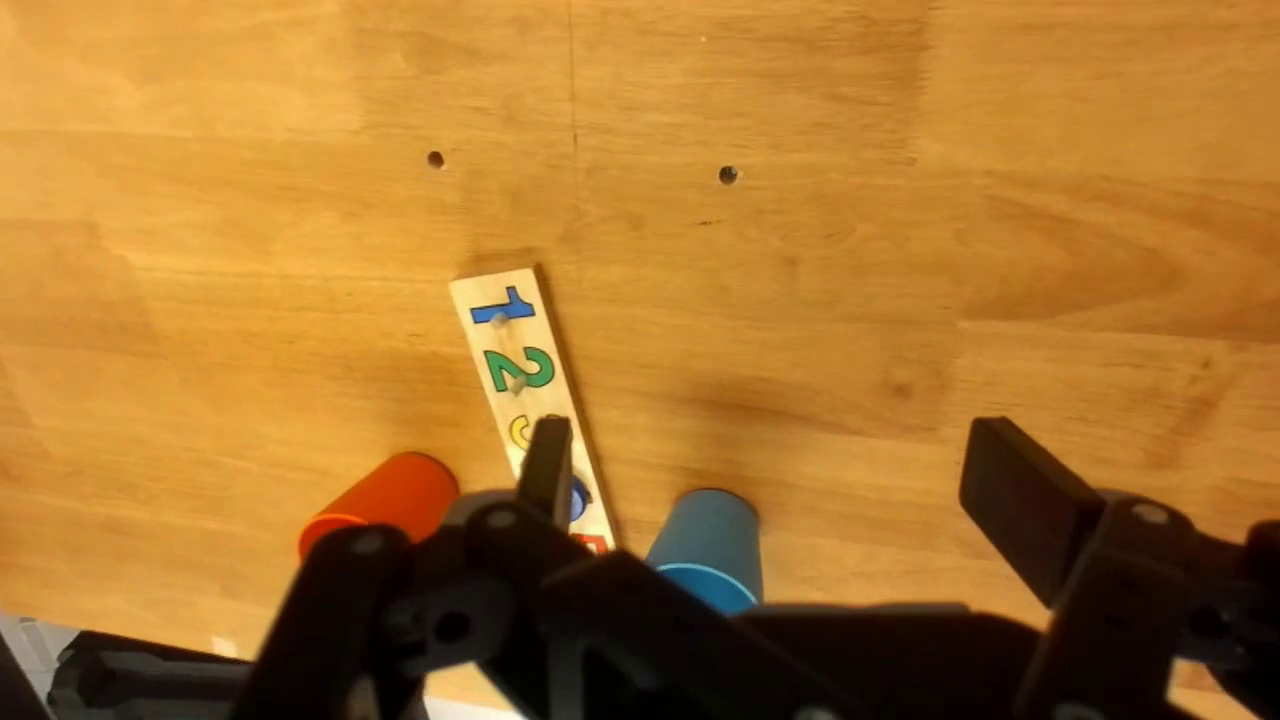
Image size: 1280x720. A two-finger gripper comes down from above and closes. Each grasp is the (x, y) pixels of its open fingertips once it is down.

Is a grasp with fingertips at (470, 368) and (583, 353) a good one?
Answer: Yes

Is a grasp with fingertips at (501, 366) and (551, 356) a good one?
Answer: No

